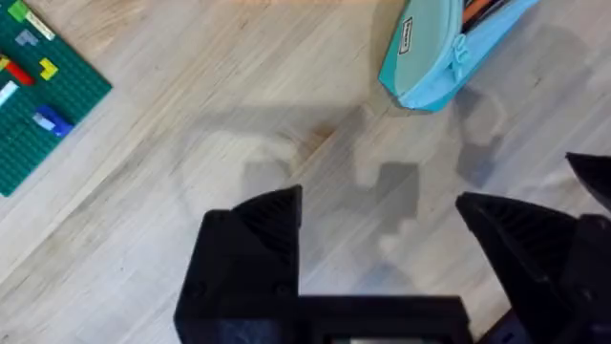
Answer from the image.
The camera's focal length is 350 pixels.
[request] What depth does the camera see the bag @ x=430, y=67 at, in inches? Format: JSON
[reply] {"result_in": 12}
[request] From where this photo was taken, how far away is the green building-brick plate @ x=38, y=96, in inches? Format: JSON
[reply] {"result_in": 14}
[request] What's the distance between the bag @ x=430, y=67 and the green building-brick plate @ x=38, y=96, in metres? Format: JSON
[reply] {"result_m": 0.39}
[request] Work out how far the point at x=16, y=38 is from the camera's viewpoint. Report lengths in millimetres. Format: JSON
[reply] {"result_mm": 352}
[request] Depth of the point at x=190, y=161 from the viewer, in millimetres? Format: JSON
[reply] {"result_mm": 373}
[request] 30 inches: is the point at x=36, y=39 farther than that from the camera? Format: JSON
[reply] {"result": false}
